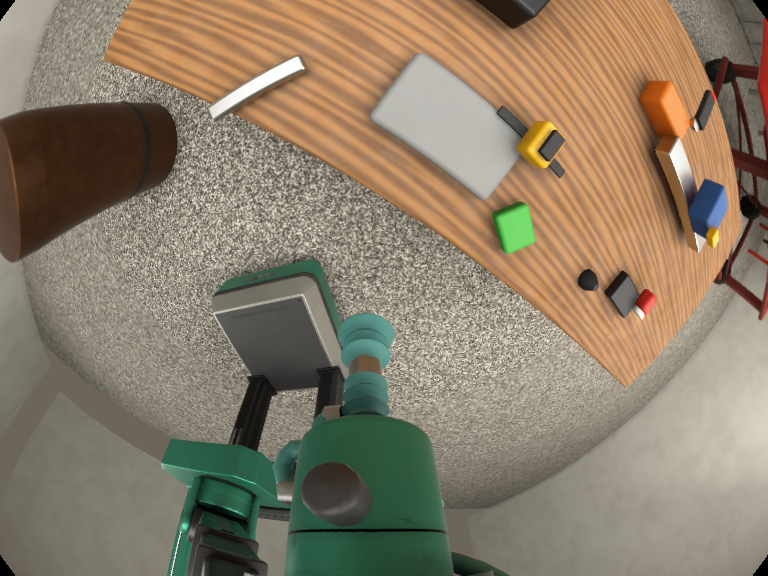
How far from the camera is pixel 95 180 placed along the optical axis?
464mm

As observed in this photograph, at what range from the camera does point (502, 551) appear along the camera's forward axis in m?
2.712

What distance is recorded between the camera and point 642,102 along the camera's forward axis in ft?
0.760

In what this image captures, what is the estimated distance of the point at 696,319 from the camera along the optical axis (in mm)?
1590

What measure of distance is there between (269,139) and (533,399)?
88.02 inches

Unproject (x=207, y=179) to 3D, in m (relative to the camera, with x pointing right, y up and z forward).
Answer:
(-0.716, 0.440, 0.930)

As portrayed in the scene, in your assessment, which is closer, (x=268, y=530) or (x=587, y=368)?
(x=587, y=368)

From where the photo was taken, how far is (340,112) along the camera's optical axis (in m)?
0.272

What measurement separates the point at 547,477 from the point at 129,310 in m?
5.072

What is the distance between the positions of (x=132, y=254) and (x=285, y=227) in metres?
0.923

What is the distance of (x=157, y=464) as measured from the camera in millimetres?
2368

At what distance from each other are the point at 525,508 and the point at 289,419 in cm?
390.7

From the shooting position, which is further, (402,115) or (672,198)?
(672,198)

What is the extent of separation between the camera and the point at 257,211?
1.020 m

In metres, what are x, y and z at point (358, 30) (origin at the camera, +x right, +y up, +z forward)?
(-0.028, 0.287, 0.221)

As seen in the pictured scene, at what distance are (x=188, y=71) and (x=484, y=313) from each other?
1.392m

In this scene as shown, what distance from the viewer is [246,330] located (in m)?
1.004

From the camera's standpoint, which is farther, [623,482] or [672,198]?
[623,482]

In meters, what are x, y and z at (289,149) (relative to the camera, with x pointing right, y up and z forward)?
(-0.347, 0.508, 0.909)

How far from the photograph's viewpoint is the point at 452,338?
1.397 metres

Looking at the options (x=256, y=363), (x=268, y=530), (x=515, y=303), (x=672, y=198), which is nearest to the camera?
(x=672, y=198)

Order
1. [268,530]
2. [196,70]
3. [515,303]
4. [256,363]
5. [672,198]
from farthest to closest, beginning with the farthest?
1. [268,530]
2. [515,303]
3. [256,363]
4. [672,198]
5. [196,70]

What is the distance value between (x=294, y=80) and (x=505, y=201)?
29.9 cm
